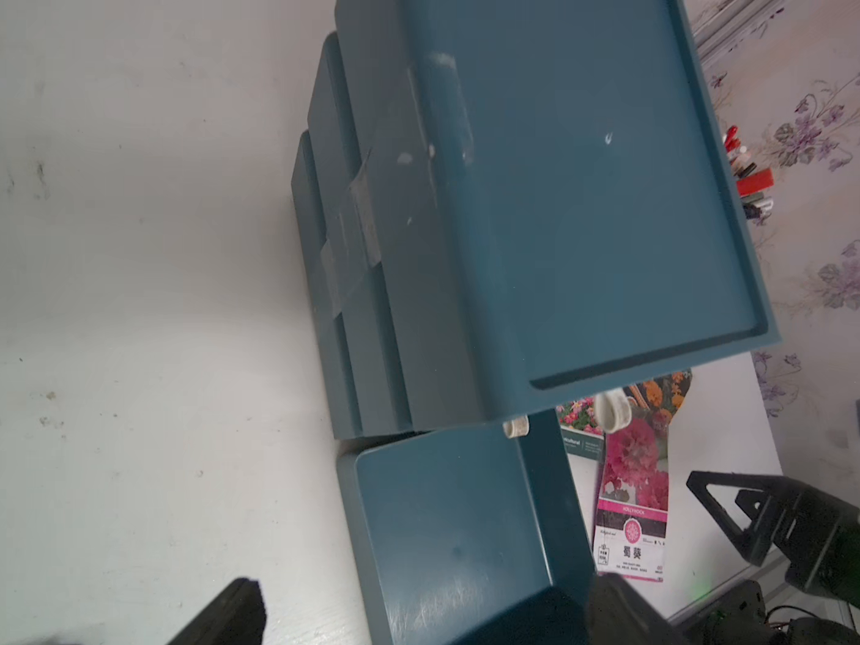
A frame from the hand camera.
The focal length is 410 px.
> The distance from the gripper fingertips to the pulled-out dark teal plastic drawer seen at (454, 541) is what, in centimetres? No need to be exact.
28
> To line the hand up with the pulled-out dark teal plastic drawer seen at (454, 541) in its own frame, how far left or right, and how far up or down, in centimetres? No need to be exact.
right by 2, down by 21
